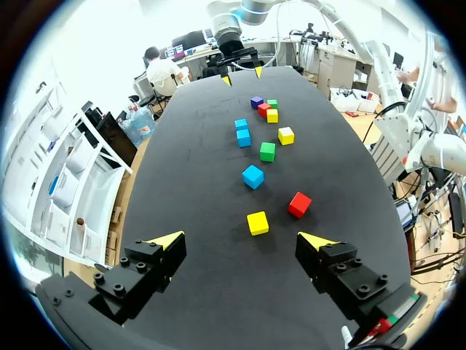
gripper aperture needed for the yellow cube at [256, 222]? 3.1 cm
Between the red cube at [298, 205] and the yellow cube at [256, 222], how far is it? 7.8 cm
The yellow cube at [256, 222] is how far from the camera? 24.3 cm
